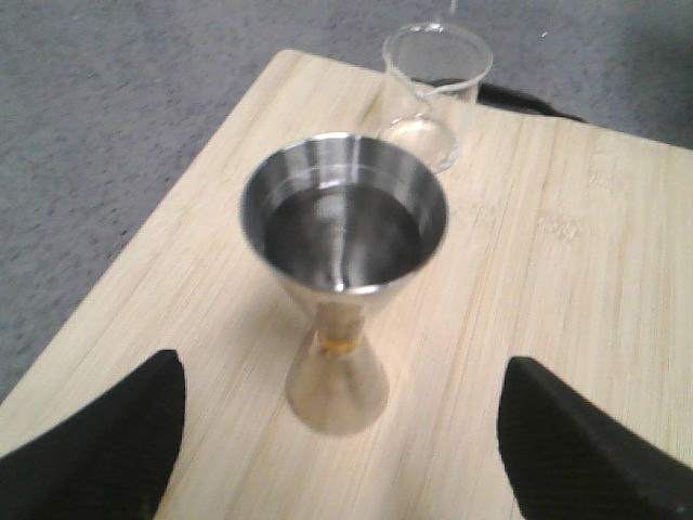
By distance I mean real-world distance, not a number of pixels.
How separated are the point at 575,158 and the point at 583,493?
24.4 cm

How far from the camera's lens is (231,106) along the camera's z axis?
33.5cm

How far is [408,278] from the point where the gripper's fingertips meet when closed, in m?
0.028

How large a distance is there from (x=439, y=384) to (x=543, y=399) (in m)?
0.124

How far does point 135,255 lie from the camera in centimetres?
24.4

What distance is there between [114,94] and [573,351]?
0.981 feet

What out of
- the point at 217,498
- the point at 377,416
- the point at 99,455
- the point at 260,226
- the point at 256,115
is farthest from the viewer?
the point at 256,115

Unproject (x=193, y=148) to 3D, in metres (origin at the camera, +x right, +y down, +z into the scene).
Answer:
(-0.089, -0.052, 0.311)

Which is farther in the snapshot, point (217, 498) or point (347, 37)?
point (347, 37)

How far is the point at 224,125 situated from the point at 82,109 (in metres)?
0.099

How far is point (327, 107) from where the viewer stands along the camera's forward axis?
310 mm

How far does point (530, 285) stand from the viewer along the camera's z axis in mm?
244

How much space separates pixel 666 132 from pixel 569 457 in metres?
0.314

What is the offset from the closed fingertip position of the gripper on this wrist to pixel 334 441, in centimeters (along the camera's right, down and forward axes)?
(-0.4, 4.2, 8.3)

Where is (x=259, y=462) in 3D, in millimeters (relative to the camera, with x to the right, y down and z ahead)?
(-32, 81, 194)

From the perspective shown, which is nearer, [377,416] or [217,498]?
[217,498]

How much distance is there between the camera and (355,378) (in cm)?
20.3

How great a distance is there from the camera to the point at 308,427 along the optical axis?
20.1 cm

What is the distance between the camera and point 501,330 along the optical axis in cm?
23.0

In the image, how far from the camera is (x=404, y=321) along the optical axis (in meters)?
0.231

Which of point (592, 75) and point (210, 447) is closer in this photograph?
point (210, 447)

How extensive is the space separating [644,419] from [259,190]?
17.9 cm

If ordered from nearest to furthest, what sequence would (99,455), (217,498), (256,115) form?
(99,455) < (217,498) < (256,115)

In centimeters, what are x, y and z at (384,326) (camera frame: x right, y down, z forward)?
(1.6, 3.8, 22.9)

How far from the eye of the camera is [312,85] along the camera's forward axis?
1.057ft

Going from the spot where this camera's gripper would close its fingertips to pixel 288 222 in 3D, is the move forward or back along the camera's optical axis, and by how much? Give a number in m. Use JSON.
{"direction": "forward", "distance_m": 0.018}

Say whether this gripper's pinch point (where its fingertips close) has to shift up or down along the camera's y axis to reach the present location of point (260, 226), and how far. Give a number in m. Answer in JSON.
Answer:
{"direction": "up", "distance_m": 0.036}
